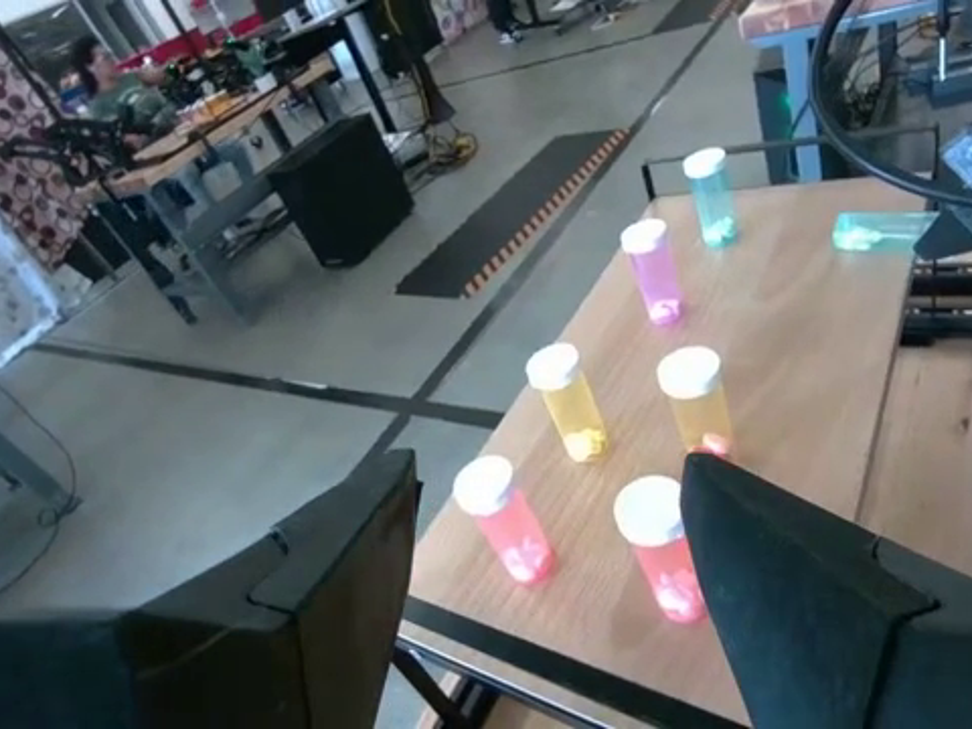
If a photographer sorted just the pink bottle at column 491, row 499 and the pale blue-green bottle at column 707, row 163 into near and far layers, would the pink bottle at column 491, row 499 go in the background or the foreground? Return JSON. Answer: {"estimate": "the foreground"}
Which of the yellow bottle at column 553, row 373 or the pink bottle at column 491, row 499 leaves more empty space between itself and the bottom of the image? Return JSON. Answer: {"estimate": "the yellow bottle"}
A card covers exactly one half of the image, right or left. Which half must it be if the pale blue-green bottle at column 707, row 163 is hidden? Return JSON. Answer: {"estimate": "right"}
Seen from the camera, does reaching the pale blue-green bottle at column 707, row 163 from its left put the hand between the yellow bottle at column 553, row 373 and the pale blue-green bottle at column 707, row 163? Return JSON. Answer: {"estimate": "yes"}
If the pink bottle at column 491, row 499 were moved slightly rightward in the frame, would it get farther from the pink-lilac bottle at column 644, row 239 in the image? Return JSON. Answer: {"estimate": "no"}
